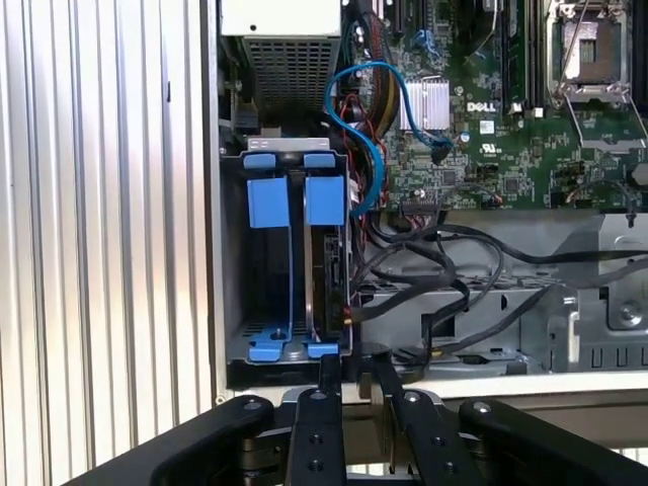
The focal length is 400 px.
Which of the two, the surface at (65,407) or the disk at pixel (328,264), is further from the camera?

the surface at (65,407)

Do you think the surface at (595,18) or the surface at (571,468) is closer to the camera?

the surface at (571,468)

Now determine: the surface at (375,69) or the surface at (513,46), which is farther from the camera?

the surface at (513,46)

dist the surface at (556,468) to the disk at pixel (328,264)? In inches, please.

5.9 in

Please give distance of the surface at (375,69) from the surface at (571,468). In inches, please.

10.6 in

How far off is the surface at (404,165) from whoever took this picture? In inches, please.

14.0 in

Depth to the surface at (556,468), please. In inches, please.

3.6 in

